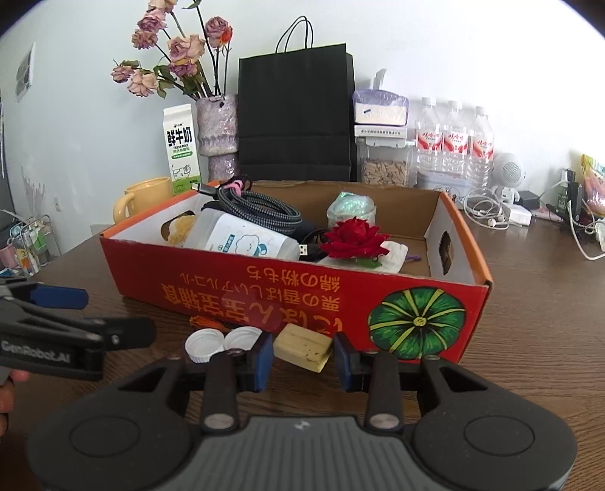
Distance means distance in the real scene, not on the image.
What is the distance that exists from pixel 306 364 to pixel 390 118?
48.6 cm

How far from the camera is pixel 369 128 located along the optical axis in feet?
1.486

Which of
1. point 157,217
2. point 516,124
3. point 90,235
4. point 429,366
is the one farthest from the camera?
point 90,235

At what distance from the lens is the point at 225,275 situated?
0.608 ft

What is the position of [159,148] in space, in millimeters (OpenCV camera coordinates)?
(-472, -406, 774)

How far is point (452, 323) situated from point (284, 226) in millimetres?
166

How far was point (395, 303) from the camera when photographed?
0.154 meters

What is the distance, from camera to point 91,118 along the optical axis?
785 mm

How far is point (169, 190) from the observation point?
1.529 feet

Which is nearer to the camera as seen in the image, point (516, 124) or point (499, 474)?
point (499, 474)

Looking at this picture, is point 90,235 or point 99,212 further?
point 90,235

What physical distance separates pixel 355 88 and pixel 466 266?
563 millimetres

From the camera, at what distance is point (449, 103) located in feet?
1.568

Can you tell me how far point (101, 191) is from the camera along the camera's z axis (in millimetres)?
949

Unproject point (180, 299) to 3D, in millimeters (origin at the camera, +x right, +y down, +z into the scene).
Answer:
(-103, 23, 221)

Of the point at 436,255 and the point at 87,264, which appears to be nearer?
the point at 436,255

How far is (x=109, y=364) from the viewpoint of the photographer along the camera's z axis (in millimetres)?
179

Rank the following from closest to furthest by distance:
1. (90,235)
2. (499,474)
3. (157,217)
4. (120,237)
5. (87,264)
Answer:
1. (499,474)
2. (120,237)
3. (157,217)
4. (87,264)
5. (90,235)

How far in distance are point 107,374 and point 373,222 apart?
0.315 metres

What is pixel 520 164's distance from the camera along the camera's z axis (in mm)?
454

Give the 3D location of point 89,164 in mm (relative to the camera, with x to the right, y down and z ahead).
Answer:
(-938, -475, 902)

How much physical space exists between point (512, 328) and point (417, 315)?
0.130 meters

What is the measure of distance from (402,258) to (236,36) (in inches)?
28.81
